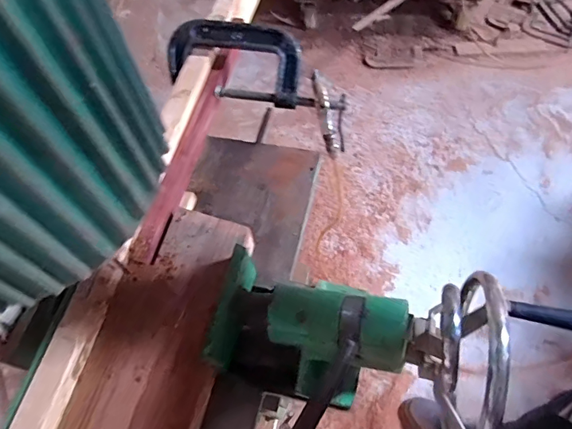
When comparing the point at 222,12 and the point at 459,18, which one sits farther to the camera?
the point at 459,18

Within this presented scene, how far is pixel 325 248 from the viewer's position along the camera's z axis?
1475 mm

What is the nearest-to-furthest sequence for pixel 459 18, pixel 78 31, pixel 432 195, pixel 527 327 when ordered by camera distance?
pixel 78 31
pixel 527 327
pixel 432 195
pixel 459 18

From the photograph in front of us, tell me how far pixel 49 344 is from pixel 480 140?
1.569 meters

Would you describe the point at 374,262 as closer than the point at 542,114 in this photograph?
Yes

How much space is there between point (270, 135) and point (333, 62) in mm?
432

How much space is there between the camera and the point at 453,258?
1.421 metres

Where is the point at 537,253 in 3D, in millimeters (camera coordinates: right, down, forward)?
(788, 121, 1402)

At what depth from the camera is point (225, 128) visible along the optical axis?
67.68 inches

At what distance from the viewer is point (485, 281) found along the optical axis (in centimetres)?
52.6

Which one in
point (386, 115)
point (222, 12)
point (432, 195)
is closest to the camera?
point (222, 12)

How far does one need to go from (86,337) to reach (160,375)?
0.087 m

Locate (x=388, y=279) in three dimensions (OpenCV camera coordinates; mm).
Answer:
(322, 205, 1413)

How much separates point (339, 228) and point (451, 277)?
38.1 centimetres

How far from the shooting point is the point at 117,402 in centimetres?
44.2

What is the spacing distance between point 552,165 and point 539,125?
0.602 ft

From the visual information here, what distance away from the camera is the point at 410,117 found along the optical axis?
169.7cm

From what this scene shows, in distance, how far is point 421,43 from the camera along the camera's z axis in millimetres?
1842

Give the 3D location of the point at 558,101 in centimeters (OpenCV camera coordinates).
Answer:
(101.8, -42.3, 167.6)

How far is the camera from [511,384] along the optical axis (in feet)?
4.099

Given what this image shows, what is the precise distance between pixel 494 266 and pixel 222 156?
1.098m

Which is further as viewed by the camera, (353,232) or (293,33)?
(293,33)

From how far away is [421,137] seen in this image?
165.4 centimetres
